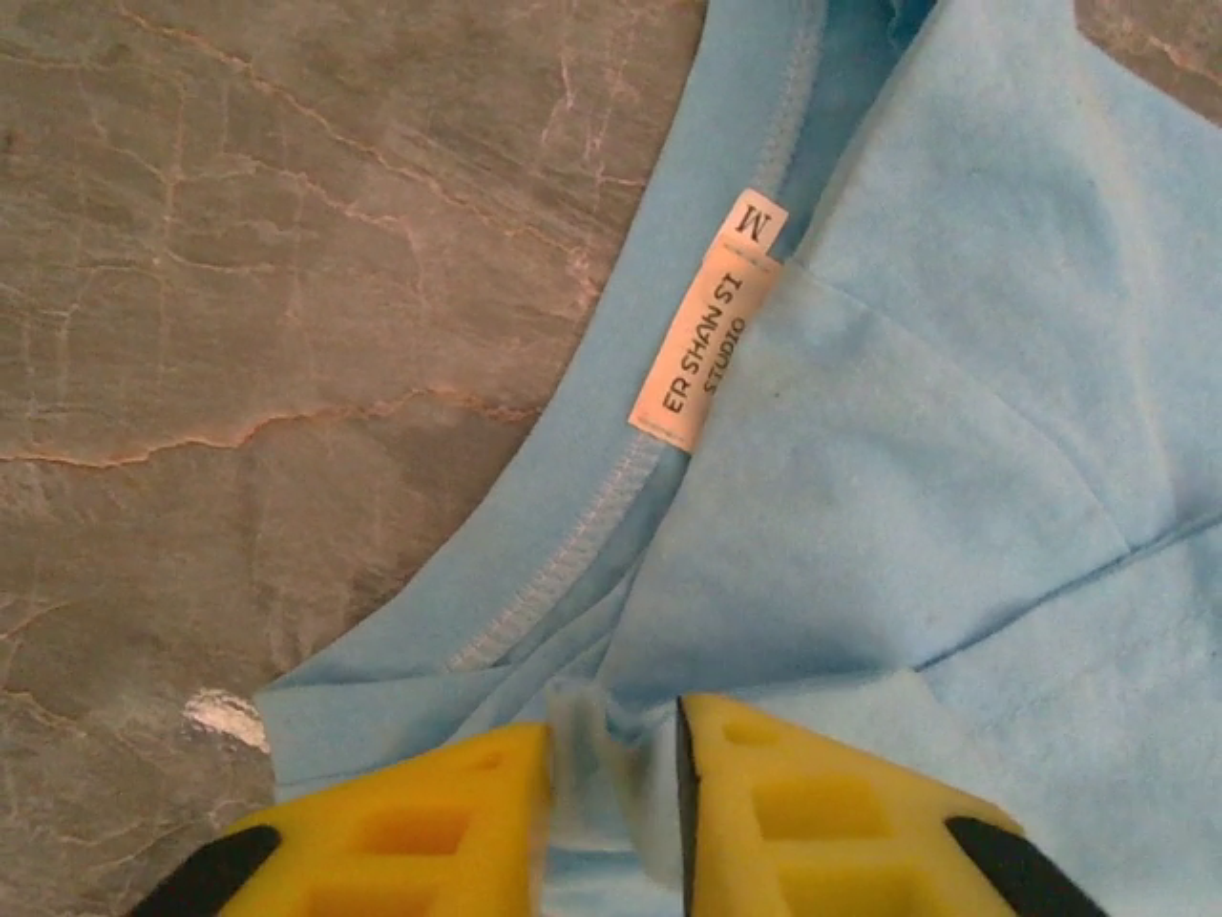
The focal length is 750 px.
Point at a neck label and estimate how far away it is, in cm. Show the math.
Pixel: (703, 327)
Edges: (656, 438), (771, 201)
Span in the image = √((771 − 656)² + (438 − 201)²) = 263 px
True span ≈ 5.2 cm
Depth = focal length × true span ÷ span in the image = 750 × 5.2 ÷ 263 = 14.8 cm
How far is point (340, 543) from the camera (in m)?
0.136
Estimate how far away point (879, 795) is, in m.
0.068
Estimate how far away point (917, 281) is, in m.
0.141
